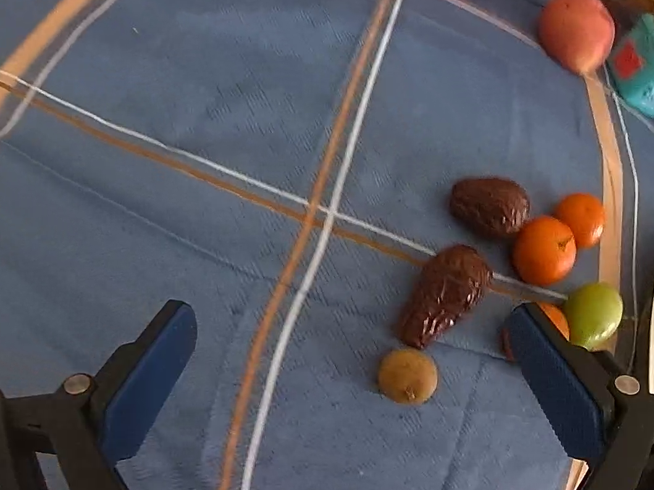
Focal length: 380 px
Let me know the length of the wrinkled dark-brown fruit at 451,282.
5.1 centimeters.
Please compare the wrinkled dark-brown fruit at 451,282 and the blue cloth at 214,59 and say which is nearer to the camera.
The wrinkled dark-brown fruit.
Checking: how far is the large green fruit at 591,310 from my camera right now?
16.6 centimeters.
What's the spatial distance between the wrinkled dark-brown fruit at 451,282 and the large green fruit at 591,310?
8.9 centimeters.
